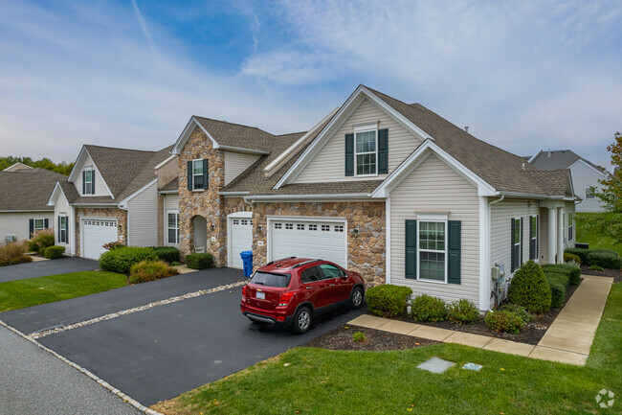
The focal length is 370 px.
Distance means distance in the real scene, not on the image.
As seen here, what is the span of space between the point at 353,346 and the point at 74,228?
24.0 meters

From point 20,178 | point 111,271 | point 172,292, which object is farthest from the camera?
point 20,178

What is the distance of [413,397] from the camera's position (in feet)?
19.5

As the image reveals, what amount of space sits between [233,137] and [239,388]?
51.8 feet

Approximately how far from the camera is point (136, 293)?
14.5 m

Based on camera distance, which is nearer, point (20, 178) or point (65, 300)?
point (65, 300)

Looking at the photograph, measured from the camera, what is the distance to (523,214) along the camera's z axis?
13.4 m

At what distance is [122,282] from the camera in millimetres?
16672

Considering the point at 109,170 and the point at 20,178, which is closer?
the point at 109,170

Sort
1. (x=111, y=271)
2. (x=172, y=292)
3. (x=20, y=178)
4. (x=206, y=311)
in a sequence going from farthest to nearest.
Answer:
(x=20, y=178), (x=111, y=271), (x=172, y=292), (x=206, y=311)

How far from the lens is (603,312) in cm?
1085

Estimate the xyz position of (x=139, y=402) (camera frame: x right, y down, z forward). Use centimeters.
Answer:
(-289, 326, 623)

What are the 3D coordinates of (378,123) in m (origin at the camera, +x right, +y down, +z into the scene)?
(2.43, -3.04, 13.38)

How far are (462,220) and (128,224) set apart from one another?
18341mm

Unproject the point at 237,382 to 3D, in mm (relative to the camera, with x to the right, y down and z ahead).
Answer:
(-1317, 3151, 6672)

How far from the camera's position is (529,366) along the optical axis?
703cm

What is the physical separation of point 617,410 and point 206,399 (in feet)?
20.7

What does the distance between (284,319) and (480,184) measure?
20.1 feet

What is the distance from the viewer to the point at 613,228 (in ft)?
35.8

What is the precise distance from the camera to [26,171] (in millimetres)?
42531

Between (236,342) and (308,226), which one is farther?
(308,226)

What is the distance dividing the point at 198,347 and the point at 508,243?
9.61m

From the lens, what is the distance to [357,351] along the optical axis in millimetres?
8094
